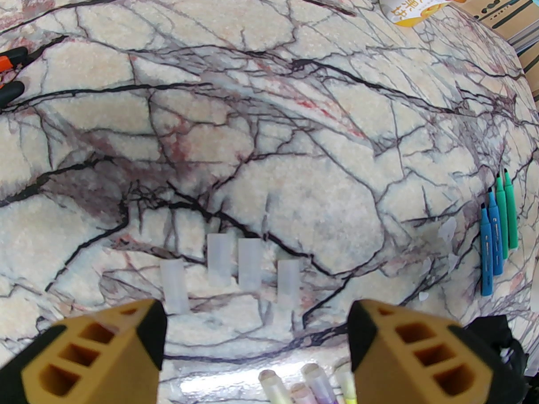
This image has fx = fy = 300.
Q1. If this picture were rotated 90 degrees counterclockwise, which of the pen cap @ (x=314, y=376) or the dark green pen @ (x=500, y=194) would be further left?
A: the dark green pen
B: the pen cap
A1. A: the dark green pen

Q2. If you removed whichever of the pen cap @ (x=314, y=376) or the teal pen @ (x=494, y=212) is further right in the image, which would remain?
A: the pen cap
B: the teal pen
A2. A: the pen cap

Q3. A vertical line sweeps across the photo from left to right. Which does it reach last, the dark green pen @ (x=500, y=194) or the pen cap @ (x=314, y=376)?
A: the dark green pen
B: the pen cap
A3. A: the dark green pen

Q4. Turn the image upside down: which of the pen cap @ (x=314, y=376) or the dark green pen @ (x=500, y=194) would now appear higher?
A: the pen cap
B: the dark green pen
A4. A: the pen cap

Q5. Which side edge of the frame is the teal pen @ (x=494, y=212) closest to: left or right?
A: right
B: left
A5. A: right

